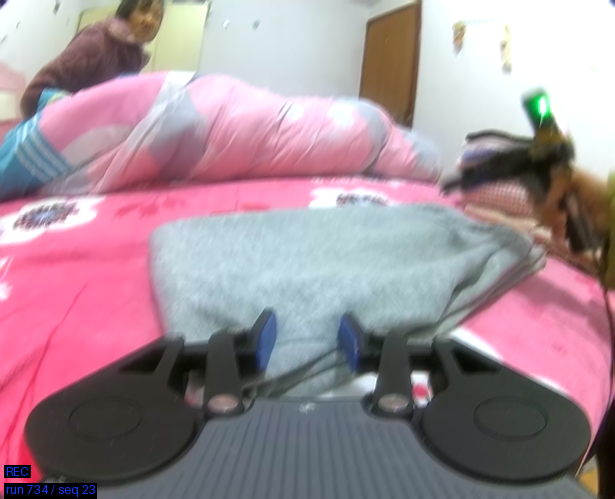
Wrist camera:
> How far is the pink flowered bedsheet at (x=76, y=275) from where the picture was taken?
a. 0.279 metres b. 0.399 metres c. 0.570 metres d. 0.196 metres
d
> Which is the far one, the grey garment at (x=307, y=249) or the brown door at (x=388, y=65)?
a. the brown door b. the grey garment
a
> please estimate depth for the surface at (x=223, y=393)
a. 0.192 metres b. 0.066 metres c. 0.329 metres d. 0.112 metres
b
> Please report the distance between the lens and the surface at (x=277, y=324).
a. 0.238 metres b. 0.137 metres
b
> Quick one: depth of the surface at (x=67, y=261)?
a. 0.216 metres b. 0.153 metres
a
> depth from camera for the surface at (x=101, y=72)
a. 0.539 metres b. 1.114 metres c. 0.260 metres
a
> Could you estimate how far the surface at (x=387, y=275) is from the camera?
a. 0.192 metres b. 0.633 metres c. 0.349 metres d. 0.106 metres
a
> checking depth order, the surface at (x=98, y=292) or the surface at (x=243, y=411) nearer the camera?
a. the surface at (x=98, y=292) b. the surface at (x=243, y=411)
b
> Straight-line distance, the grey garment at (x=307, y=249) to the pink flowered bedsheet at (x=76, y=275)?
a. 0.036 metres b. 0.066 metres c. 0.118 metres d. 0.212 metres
d
